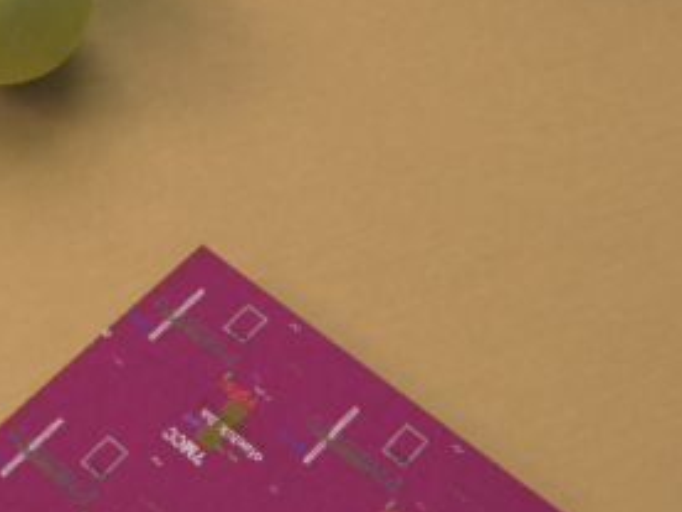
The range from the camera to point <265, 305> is five hundred five millimetres.
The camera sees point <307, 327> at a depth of five hundred one millimetres.
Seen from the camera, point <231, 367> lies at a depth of four hundred ninety millimetres.
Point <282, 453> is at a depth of four hundred seventy-three millimetres.
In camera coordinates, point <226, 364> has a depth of four hundred ninety millimetres.
